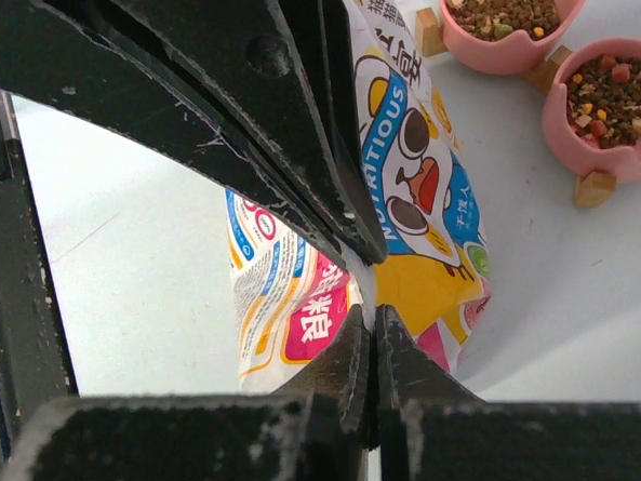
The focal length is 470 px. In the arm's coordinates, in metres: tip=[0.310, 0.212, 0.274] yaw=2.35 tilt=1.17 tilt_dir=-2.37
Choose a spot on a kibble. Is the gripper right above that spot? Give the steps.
Kibble: at (619, 103)
Where the gripper would land: (372, 366)
Error right in the image ≈ 0.219 m
Error up in the image ≈ 0.228 m
Image right, in the arm's axes = (cos(yaw), sin(yaw)) = (cos(2.35), sin(2.35)) = (-0.703, 0.711)
Image up, in the arm's axes = (-sin(yaw), cos(yaw)) = (-0.711, -0.703)
Move = error right × image right + error up × image up = 0.219 × (-0.703, 0.711) + 0.228 × (-0.711, -0.703) = (-0.316, -0.005) m
New position = tip + move = (0.310, 0.212) + (-0.316, -0.005) = (-0.006, 0.207) m
Length of the move = √((-0.316)² + (-0.005)²) = 0.316 m
Lined up (within 0.02 m)? 0.316 ≥ 0.02, so no
